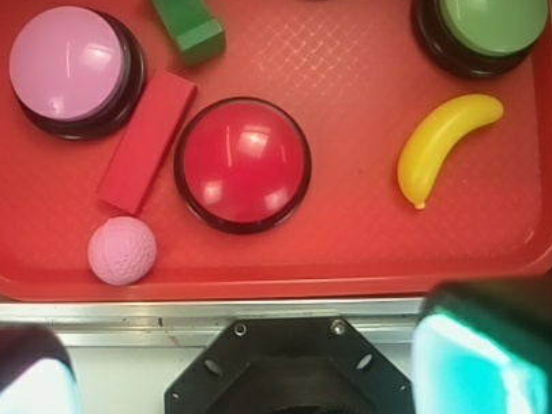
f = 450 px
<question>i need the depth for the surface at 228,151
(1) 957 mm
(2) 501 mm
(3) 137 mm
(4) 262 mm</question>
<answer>(4)</answer>
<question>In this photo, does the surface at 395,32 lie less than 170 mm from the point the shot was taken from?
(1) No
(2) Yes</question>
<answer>(1)</answer>
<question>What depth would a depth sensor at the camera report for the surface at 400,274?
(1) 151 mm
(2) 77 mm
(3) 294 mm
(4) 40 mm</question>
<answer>(3)</answer>
